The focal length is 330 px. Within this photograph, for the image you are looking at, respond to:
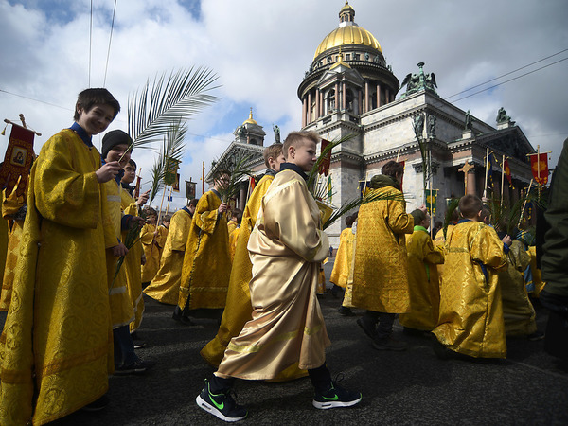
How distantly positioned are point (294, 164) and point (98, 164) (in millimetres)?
1369

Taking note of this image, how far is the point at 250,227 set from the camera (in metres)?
2.88

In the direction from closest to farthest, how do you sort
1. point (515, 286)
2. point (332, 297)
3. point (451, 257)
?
point (451, 257) → point (515, 286) → point (332, 297)

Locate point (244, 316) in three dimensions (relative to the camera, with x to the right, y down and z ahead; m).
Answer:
(-0.30, 0.79, 2.51)

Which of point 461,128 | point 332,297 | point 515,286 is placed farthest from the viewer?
point 461,128

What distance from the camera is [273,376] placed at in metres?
1.86

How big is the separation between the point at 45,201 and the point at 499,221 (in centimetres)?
505

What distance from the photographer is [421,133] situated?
2338 centimetres

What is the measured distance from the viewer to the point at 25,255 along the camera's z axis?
1.75 meters

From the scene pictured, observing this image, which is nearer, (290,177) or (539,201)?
(290,177)

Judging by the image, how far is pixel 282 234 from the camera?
1902mm

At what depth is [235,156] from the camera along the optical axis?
3.68m

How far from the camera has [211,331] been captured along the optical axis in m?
4.02

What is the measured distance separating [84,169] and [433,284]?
416 centimetres

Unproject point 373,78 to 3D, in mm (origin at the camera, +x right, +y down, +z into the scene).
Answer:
(11070, -16692, 40562)

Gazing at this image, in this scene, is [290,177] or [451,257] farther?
[451,257]

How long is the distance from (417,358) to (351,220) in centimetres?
408

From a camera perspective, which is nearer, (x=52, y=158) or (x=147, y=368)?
(x=52, y=158)

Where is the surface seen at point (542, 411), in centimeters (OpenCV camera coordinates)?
(164, 126, 208)

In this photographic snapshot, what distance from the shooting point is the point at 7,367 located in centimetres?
166

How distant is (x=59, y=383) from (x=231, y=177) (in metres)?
2.35

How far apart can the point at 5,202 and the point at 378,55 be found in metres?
46.9

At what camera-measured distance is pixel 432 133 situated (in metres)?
24.3
